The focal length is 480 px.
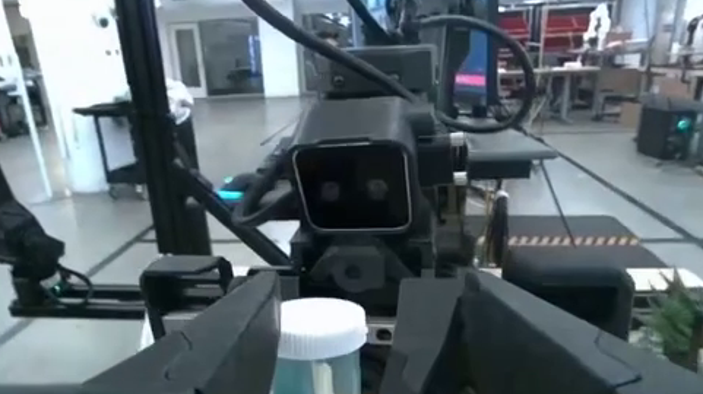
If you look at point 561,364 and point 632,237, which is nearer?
point 561,364

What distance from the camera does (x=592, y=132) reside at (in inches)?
215.38

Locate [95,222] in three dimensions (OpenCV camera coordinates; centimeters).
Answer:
(-194.2, 19.5, 348.2)

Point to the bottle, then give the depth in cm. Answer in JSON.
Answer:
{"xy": [322, 369], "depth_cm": 10.6}

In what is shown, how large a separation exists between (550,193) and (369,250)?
3.828 metres

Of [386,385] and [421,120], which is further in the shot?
[421,120]

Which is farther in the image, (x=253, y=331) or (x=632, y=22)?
(x=632, y=22)

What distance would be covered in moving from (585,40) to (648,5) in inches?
23.57

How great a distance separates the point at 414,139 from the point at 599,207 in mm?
3637

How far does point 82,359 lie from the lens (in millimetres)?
1955

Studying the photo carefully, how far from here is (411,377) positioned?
0.141 metres

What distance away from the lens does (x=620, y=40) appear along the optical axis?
4.987 meters

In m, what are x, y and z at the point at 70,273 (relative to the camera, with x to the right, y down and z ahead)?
(-0.460, 0.126, 0.746)

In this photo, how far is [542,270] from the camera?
16.6cm

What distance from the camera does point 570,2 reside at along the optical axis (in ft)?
16.965

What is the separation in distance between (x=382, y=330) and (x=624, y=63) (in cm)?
576.5

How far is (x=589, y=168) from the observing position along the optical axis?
428.3cm

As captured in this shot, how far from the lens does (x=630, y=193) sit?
11.902ft
